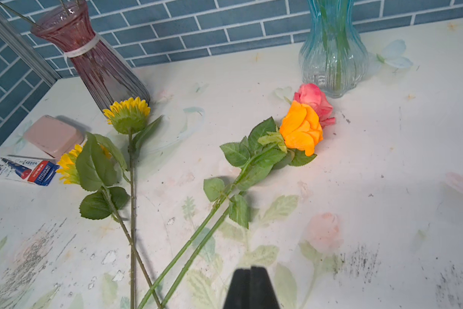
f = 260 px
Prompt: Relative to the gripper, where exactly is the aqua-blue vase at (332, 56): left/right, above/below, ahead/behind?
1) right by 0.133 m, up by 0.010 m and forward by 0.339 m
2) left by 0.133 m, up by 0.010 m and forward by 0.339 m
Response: 1

